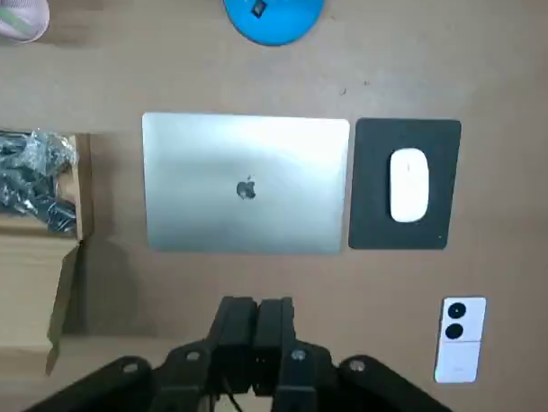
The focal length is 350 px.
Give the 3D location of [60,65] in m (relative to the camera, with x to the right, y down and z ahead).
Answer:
(-0.305, -0.201, 0.499)

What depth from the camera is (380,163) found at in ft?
1.760

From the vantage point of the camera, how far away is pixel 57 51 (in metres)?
0.495

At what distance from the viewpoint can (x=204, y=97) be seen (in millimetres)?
512

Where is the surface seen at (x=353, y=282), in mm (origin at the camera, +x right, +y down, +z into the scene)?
(132, 128, 579)

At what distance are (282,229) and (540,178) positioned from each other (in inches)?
16.59

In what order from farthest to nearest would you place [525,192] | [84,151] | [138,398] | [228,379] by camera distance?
[525,192] → [84,151] → [228,379] → [138,398]

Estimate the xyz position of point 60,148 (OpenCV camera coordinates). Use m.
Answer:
(-0.290, -0.078, 0.474)

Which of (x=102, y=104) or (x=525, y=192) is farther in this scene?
(x=525, y=192)

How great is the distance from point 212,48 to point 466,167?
16.76 inches

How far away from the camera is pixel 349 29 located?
1.623ft

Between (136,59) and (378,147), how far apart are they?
1.240 ft

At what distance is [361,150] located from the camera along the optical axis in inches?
20.93

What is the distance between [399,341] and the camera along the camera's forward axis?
0.605m

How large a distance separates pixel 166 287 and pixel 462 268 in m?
0.497

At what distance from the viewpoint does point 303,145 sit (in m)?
0.525

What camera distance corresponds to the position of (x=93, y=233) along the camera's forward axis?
55.4 cm

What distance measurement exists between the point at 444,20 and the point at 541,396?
683mm

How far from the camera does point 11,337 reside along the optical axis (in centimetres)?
48.2

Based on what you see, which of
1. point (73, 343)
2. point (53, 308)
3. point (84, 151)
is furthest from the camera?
point (73, 343)

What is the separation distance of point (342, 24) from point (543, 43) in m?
0.300

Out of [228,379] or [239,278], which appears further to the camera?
[239,278]

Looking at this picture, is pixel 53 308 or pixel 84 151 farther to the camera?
pixel 84 151
